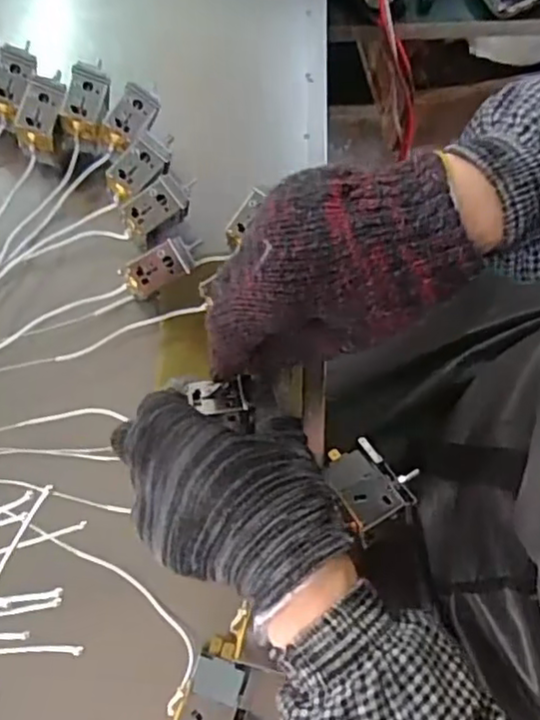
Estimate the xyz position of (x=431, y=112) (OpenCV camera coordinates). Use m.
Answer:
(0.168, -0.255, 0.655)

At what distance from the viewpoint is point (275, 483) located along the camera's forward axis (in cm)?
31.3

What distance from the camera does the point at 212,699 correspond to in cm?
35.9

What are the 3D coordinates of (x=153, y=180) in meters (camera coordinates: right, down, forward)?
(-0.071, -0.110, 0.395)

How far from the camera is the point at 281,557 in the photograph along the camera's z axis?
0.996ft

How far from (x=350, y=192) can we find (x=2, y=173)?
0.993 feet

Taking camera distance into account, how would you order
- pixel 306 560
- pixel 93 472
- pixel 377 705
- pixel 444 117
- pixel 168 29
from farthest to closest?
pixel 168 29
pixel 444 117
pixel 93 472
pixel 306 560
pixel 377 705

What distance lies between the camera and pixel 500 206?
0.912 feet

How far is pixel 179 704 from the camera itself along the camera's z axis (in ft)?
1.196

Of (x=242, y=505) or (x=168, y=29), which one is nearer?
(x=242, y=505)

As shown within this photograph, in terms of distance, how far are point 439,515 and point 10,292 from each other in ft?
1.102

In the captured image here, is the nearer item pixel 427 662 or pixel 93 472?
pixel 427 662

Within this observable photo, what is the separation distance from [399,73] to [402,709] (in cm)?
52.6

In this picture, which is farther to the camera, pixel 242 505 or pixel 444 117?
pixel 444 117

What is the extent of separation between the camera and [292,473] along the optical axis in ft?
1.050

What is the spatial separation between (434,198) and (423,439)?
27.3 cm

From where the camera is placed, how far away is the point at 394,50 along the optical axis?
1.851ft

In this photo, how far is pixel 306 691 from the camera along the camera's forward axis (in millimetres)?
292

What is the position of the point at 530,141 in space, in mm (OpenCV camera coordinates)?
(118, -98, 285)

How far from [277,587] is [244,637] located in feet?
0.282

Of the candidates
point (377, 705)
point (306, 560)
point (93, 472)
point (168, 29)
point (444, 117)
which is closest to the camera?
point (377, 705)

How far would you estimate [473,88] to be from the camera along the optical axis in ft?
2.080
